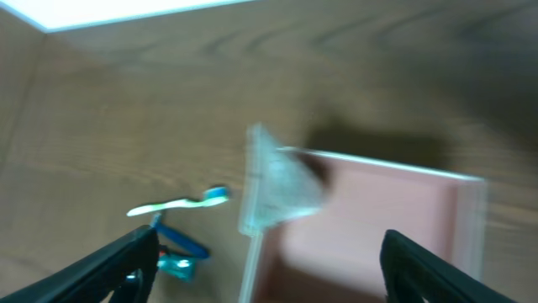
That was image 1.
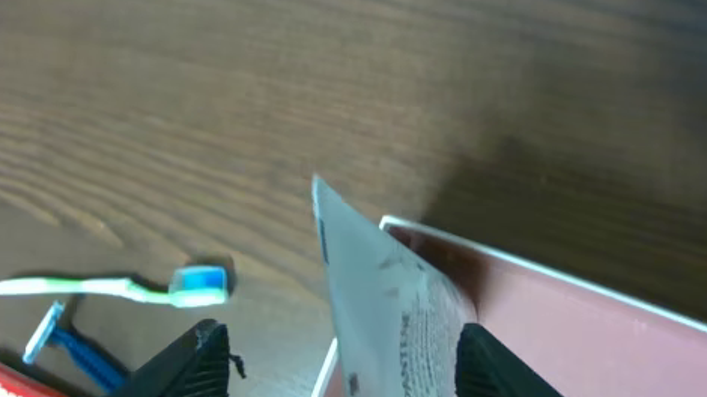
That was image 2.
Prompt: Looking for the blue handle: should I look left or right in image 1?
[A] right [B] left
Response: [B]

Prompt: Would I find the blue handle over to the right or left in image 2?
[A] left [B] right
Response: [A]

